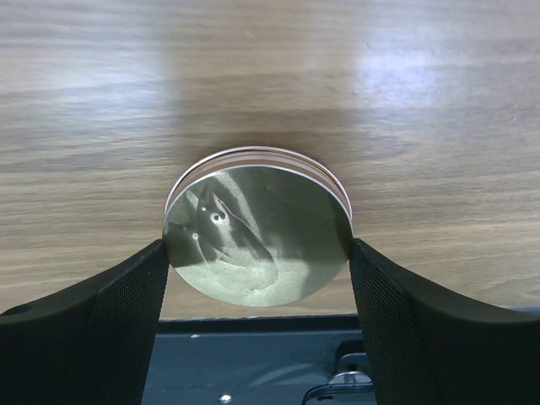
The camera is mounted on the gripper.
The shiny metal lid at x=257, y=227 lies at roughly 13.0 centimetres from the camera.
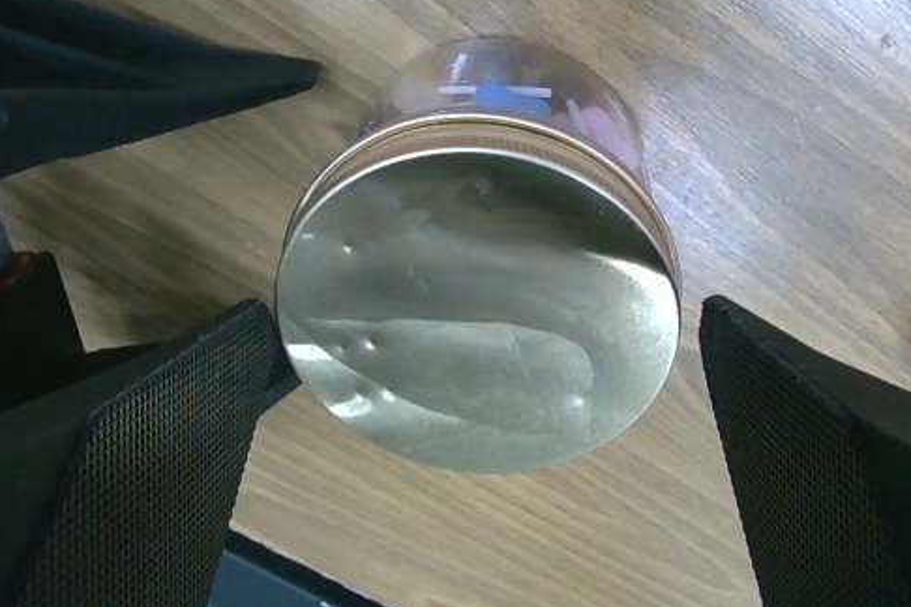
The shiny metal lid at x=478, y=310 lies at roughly 14.5 centimetres from the camera.
